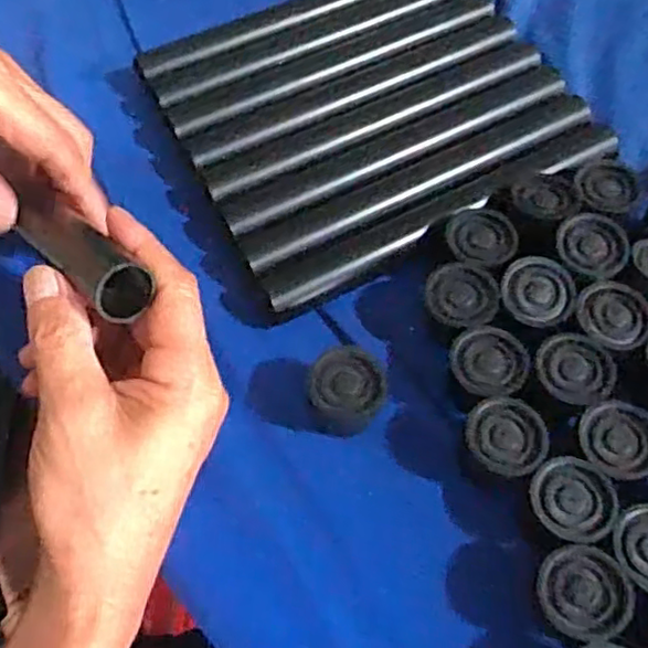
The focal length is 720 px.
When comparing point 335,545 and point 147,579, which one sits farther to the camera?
point 335,545

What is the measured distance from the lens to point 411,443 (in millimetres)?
340

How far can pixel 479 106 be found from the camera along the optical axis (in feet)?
1.39

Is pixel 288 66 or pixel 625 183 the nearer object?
pixel 625 183

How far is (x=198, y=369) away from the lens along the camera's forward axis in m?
0.27

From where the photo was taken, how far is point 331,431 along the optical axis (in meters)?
0.34

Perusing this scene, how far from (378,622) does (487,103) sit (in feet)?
0.96

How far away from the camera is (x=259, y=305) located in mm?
371

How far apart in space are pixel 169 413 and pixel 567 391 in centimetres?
17.7

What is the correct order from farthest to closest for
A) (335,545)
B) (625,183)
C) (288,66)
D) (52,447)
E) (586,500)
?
1. (288,66)
2. (625,183)
3. (335,545)
4. (586,500)
5. (52,447)

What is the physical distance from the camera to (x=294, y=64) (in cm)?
43.8

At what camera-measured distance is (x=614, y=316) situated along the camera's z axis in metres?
0.34

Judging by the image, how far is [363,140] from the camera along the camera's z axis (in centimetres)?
41.0

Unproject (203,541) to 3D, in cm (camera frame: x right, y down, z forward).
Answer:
(-6.0, 10.8, 35.2)

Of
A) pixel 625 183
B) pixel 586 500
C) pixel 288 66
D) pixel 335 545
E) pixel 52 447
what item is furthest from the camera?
pixel 288 66

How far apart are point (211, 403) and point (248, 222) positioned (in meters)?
0.13

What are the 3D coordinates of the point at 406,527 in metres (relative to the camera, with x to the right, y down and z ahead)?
(0.038, 0.092, 0.325)

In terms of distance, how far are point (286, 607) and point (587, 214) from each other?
0.796ft

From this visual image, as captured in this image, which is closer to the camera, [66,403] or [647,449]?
[66,403]

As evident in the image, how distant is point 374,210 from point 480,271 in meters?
0.07

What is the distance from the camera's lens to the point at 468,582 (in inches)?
12.20

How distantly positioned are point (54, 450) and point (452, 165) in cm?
26.0

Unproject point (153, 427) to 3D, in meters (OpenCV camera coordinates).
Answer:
(-0.063, 0.038, 0.261)
